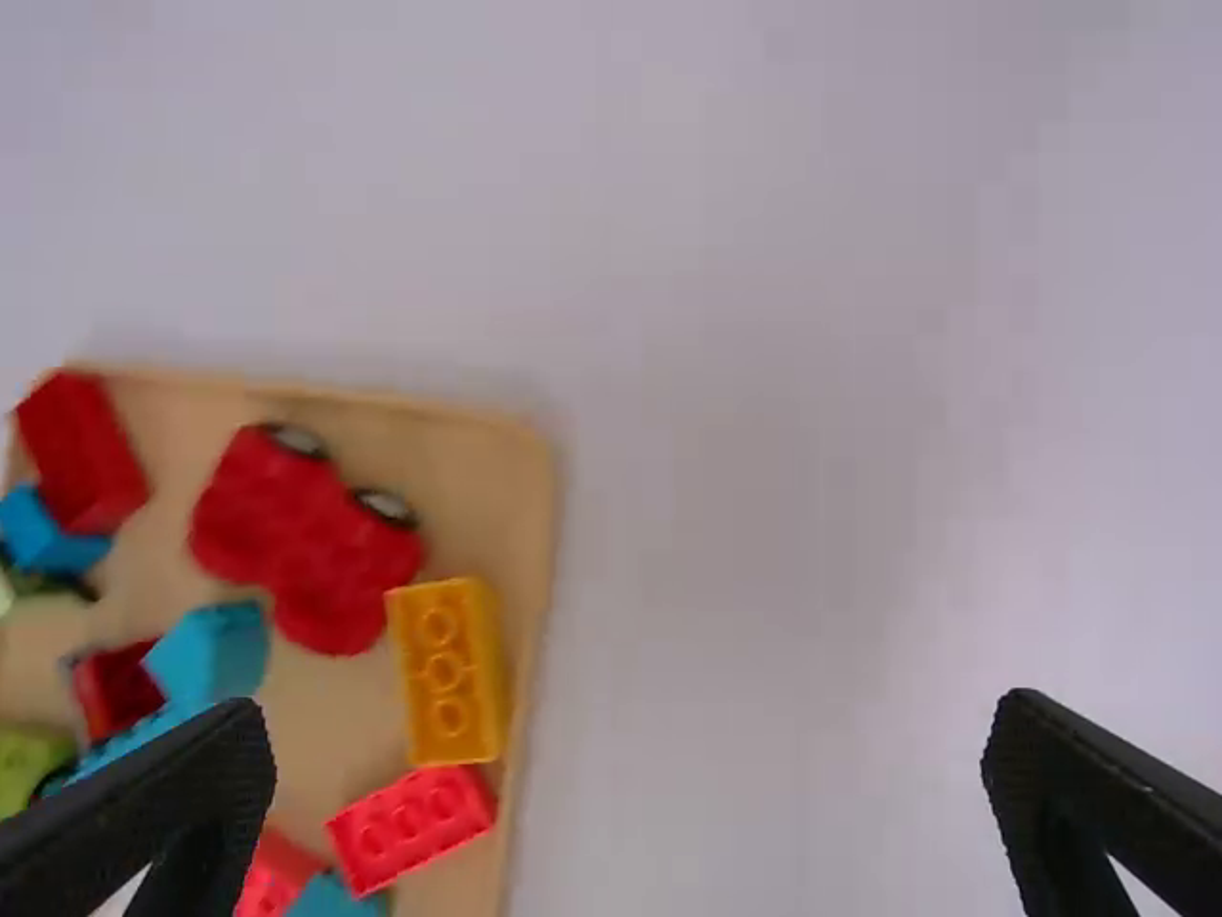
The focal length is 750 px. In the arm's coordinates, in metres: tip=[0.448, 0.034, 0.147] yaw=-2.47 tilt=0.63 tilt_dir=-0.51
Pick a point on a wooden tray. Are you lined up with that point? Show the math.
Wooden tray: pixel (526, 556)
Spot straight below the gripper: (762, 621)
Offset right in the picture ≈ -0.087 m
Offset up in the picture ≈ 0.023 m
Picture right, in the arm's axes = (cos(yaw), sin(yaw)) = (cos(-2.47), sin(-2.47)) = (-0.783, -0.622)
Picture up, in the arm's axes = (-sin(yaw), cos(yaw)) = (0.622, -0.783)
Move = offset right × picture right + offset up × picture up = -0.087 × (-0.783, -0.622) + 0.023 × (0.622, -0.783) = (0.082, 0.036) m
Goal = tip + move = (0.448, 0.034) + (0.082, 0.036) = (0.530, 0.070) m
Distance to move = √(0.082² + 0.036²) = 0.090 m
Lined up (within 0.02 m)? 0.090 ≥ 0.02, so no
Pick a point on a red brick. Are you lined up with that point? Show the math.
Red brick: pixel (411, 824)
Spot straight below the gripper: (762, 621)
Offset right in the picture ≈ -0.132 m
Offset up in the picture ≈ -0.078 m
Picture right, in the arm's axes = (cos(yaw), sin(yaw)) = (cos(-2.47), sin(-2.47)) = (-0.783, -0.622)
Picture up, in the arm's axes = (-sin(yaw), cos(yaw)) = (0.622, -0.783)
Move = offset right × picture right + offset up × picture up = -0.132 × (-0.783, -0.622) + (-0.078) × (0.622, -0.783) = (0.055, 0.143) m
Goal = tip + move = (0.448, 0.034) + (0.055, 0.143) = (0.503, 0.177) m
Distance to move = √(0.055² + 0.143²) = 0.153 m
Lined up (within 0.02 m)? 0.153 ≥ 0.02, so no
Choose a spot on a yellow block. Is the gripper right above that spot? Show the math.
Yellow block: pixel (449, 669)
Spot straight below the gripper: (762, 621)
Offset right in the picture ≈ -0.110 m
Offset up in the picture ≈ -0.018 m
Picture right, in the arm's axes = (cos(yaw), sin(yaw)) = (cos(-2.47), sin(-2.47)) = (-0.783, -0.622)
Picture up, in the arm's axes = (-sin(yaw), cos(yaw)) = (0.622, -0.783)
Move = offset right × picture right + offset up × picture up = -0.110 × (-0.783, -0.622) + (-0.018) × (0.622, -0.783) = (0.075, 0.083) m
Goal = tip + move = (0.448, 0.034) + (0.075, 0.083) = (0.523, 0.117) m
Distance to move = √(0.075² + 0.083²) = 0.112 m
Lined up (within 0.02 m)? 0.112 ≥ 0.02, so no
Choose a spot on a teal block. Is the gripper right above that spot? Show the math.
Teal block: pixel (214, 650)
Spot straight below the gripper: (762, 621)
Offset right in the picture ≈ -0.201 m
Offset up in the picture ≈ -0.012 m
Picture right, in the arm's axes = (cos(yaw), sin(yaw)) = (cos(-2.47), sin(-2.47)) = (-0.783, -0.622)
Picture up, in the arm's axes = (-sin(yaw), cos(yaw)) = (0.622, -0.783)
Move = offset right × picture right + offset up × picture up = -0.201 × (-0.783, -0.622) + (-0.012) × (0.622, -0.783) = (0.150, 0.134) m
Goal = tip + move = (0.448, 0.034) + (0.150, 0.134) = (0.598, 0.168) m
Distance to move = √(0.150² + 0.134²) = 0.201 m
Lined up (within 0.02 m)? 0.201 ≥ 0.02, so no
